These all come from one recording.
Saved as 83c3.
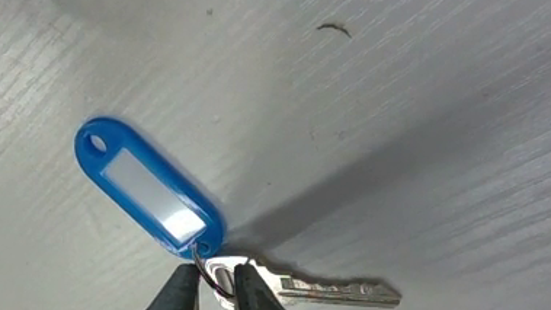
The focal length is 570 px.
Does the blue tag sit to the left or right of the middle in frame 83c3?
left
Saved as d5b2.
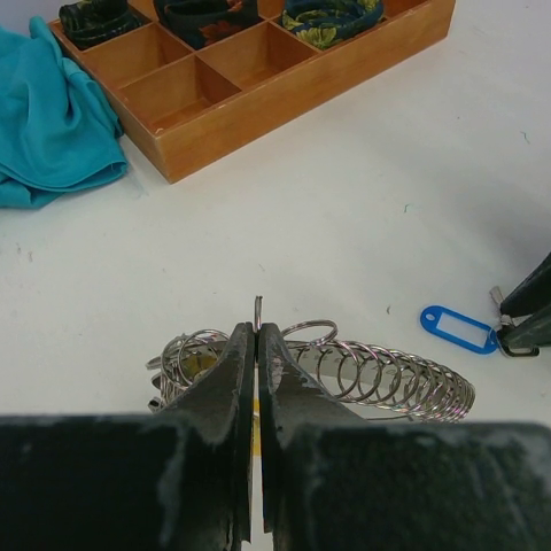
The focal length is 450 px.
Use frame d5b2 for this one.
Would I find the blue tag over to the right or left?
right
